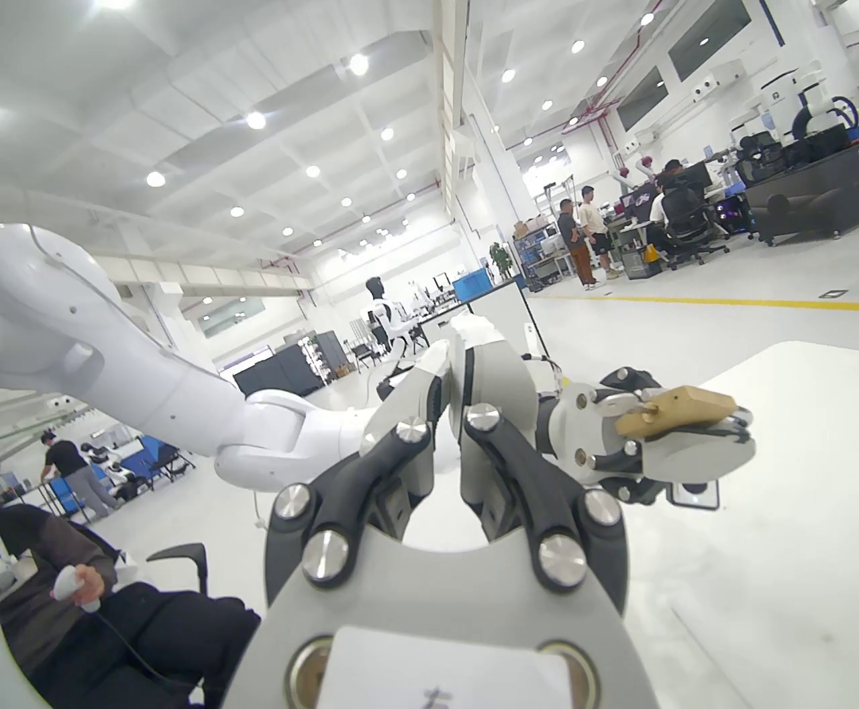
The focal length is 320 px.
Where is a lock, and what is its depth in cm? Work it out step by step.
Position in the image: (678, 409)
Edges: (669, 389), (680, 428)
Apparent span = √((680 - 669)² + (428 - 389)²) = 41 px
Physical span ≈ 2.1 cm
Distance = focal length × physical span / apparent span = 320 × 2.1 / 41 = 16.4 cm
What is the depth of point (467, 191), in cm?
629.5
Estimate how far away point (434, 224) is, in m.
6.45
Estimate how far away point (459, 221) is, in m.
6.41
